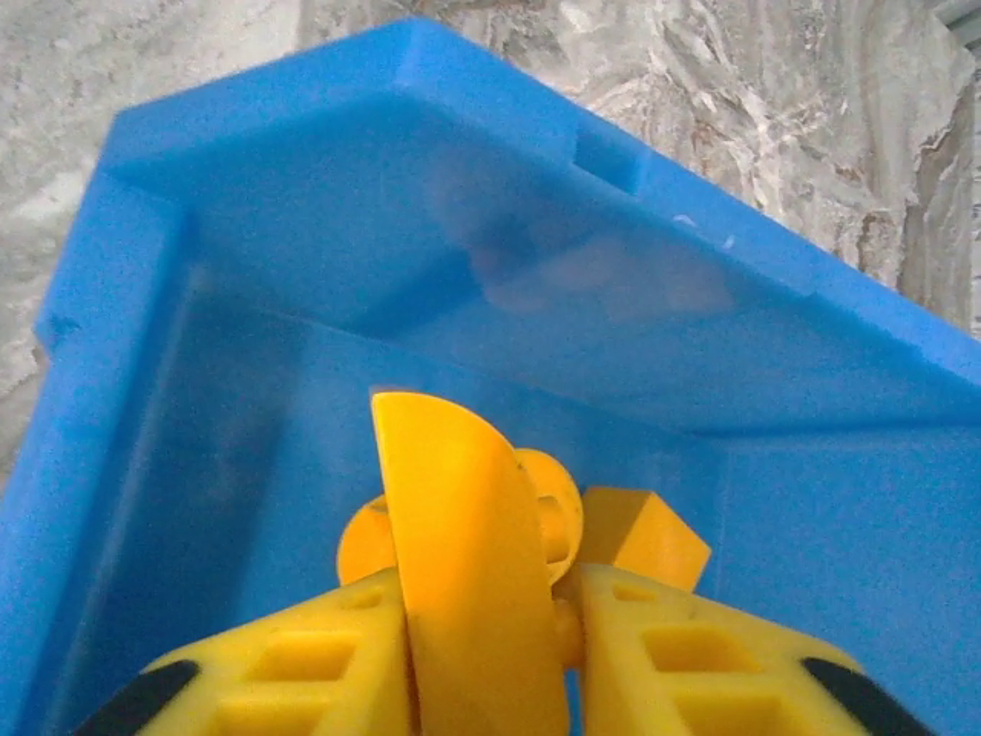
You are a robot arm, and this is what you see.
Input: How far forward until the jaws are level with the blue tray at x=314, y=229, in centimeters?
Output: The blue tray at x=314, y=229 is 4.0 centimeters ahead.
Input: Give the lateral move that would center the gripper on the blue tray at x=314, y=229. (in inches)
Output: That's 1.3 inches to the left.
